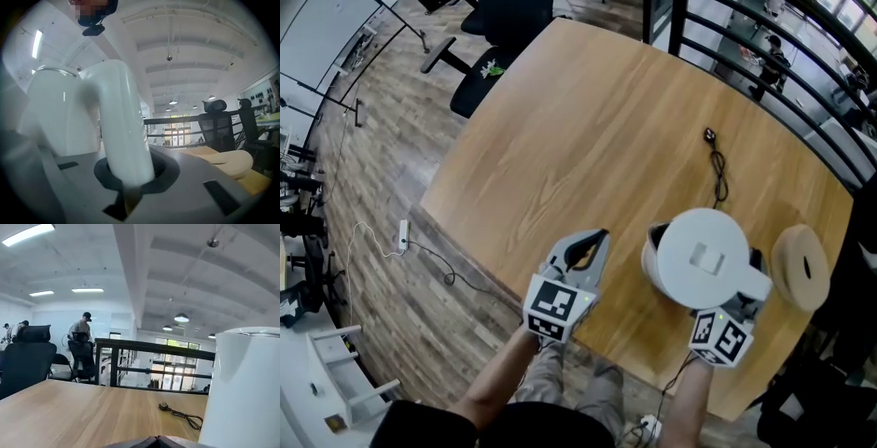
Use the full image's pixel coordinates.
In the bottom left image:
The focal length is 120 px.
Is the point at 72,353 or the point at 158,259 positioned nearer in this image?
the point at 72,353

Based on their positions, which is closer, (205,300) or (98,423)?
(98,423)

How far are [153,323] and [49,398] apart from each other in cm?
662.9

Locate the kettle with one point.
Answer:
[258,392]

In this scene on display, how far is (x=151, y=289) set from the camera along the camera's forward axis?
5.364 meters

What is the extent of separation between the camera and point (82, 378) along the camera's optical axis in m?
2.188

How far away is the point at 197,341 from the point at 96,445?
702.6cm

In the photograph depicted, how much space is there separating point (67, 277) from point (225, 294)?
248.77 inches

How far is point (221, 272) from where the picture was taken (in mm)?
3512

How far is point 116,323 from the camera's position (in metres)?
5.853

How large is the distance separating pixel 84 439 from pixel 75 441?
0.075ft

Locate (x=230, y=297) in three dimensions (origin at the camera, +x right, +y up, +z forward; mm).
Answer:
(3565, 1800, 4411)

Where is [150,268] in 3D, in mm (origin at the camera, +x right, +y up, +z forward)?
(314, 2350, 4286)

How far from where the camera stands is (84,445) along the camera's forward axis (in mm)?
202

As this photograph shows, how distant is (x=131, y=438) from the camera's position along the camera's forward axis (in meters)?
0.244

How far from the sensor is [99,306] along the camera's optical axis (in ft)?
18.532

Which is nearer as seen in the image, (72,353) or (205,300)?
(72,353)

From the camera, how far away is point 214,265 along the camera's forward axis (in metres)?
3.243
